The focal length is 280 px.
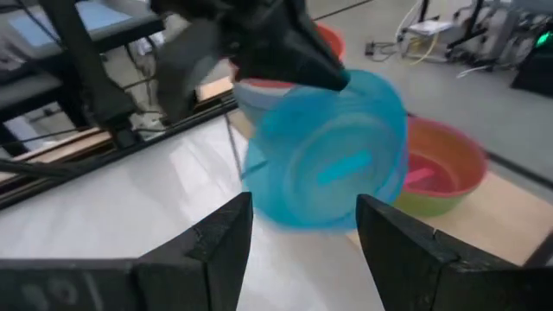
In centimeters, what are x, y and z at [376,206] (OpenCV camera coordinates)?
(3.1, 1.6, 9.1)

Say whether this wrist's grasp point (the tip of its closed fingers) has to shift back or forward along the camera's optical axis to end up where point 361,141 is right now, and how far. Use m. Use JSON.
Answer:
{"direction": "forward", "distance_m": 0.099}

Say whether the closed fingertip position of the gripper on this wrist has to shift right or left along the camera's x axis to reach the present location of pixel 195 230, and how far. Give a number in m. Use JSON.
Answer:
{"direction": "left", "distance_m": 0.033}

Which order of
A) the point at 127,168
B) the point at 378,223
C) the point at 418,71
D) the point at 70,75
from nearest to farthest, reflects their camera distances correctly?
the point at 378,223 < the point at 127,168 < the point at 70,75 < the point at 418,71

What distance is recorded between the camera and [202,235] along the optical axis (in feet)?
0.232

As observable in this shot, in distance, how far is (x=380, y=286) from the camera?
8.8 centimetres

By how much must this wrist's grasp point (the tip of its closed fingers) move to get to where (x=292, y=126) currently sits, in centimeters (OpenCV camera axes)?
(0.0, -4.3, 11.6)

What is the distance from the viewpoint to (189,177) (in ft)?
1.943

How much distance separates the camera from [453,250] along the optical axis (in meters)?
0.063

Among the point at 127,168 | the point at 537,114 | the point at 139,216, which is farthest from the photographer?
the point at 537,114

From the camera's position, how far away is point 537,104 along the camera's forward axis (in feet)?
7.180

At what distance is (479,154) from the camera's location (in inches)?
12.12

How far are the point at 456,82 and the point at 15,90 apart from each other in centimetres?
296.0

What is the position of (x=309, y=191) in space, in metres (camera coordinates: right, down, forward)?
(0.023, 0.025, 0.210)

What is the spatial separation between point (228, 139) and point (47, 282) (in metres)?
0.651

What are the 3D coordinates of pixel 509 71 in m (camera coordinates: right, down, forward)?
(2.148, -0.805, 2.601)

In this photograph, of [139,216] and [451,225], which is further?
[139,216]

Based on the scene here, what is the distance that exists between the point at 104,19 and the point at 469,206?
1201 millimetres

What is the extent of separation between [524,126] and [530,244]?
2327 millimetres

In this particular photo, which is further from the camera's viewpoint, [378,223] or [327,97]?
[327,97]

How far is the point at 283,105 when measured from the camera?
231 mm

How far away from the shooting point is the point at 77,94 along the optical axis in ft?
2.945

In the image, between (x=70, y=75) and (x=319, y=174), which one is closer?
(x=319, y=174)

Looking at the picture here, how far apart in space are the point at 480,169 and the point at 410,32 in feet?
11.327

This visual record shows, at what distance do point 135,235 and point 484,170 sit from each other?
20.74 inches

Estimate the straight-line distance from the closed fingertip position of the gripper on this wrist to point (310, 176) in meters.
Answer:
0.106

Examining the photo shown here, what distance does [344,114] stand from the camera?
0.215m
